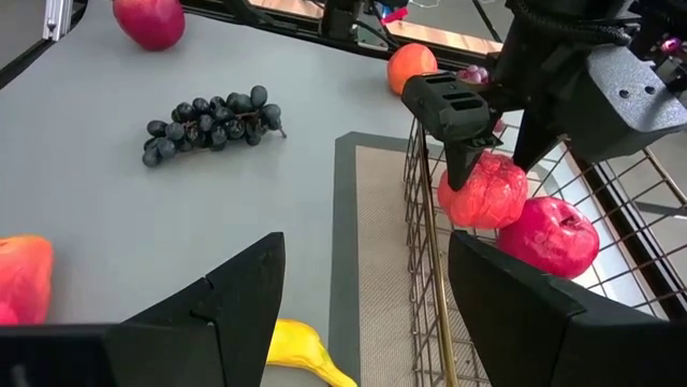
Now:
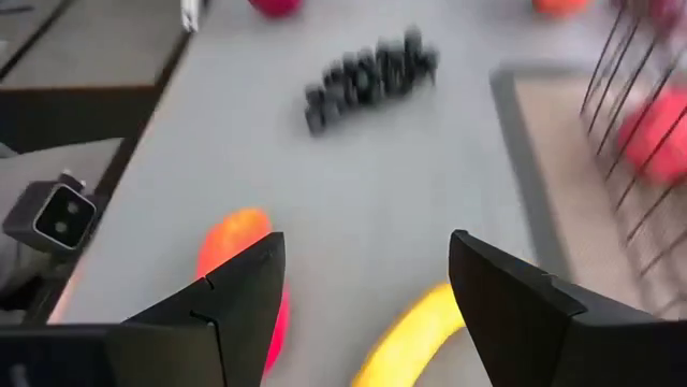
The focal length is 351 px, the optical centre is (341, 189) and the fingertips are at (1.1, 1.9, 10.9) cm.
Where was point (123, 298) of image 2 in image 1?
out of view
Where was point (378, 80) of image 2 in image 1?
[221, 125]
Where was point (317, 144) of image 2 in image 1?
[145, 178]
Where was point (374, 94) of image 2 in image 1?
[213, 137]
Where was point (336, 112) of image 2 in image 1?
[171, 148]
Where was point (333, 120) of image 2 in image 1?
[169, 157]
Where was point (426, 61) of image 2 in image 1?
[266, 116]
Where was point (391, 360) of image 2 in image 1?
out of view
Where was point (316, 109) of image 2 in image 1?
[154, 142]
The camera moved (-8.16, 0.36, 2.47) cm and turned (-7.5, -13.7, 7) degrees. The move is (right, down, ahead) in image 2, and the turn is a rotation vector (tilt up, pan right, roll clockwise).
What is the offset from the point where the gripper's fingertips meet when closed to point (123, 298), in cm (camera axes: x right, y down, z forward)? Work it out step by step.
In image 1: out of view, so can't triangulate
Estimated depth ~ 26.8 cm
Right of the camera ~ -16.8 cm
Down from the camera ~ 8.4 cm
Offset = (right, down, depth) - fingertips = (-16.8, 8.4, 26.8) - (1.1, 1.9, 10.9) = (-17.9, 6.5, 15.9) cm
Between the fingers? no
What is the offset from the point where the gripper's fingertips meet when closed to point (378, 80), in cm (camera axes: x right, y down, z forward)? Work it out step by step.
In image 1: (221, 125)
Lens distortion: small
Without the rotation = (221, 125) rotated by (7.5, 13.7, -7) degrees = (298, 91)
Disparity in x = 298 - 378 = -80 px
Pixels from centre = 298 - 341 = -43 px
Depth = (focal length * move right - pixels from centre * move ahead) / disparity = (351 * (-8.16) - (-43) * 2.47) / (-80) = (-2864.16 - (-106.21)) / (-80) = -2757.95 / (-80) = 34.5 cm
Right of the camera = (x - centre x) * depth / focal length = (378 - 341) * 34.5 / 351 = 3.6 cm
Down from the camera = (y - centre y) * depth / focal length = (80 - 189) * 34.5 / 351 = -10.7 cm
Offset = (right, down, depth) - fingertips = (3.6, -10.7, 34.5) - (1.1, 1.9, 10.9) = (2.5, -12.6, 23.6) cm
Between the fingers? no
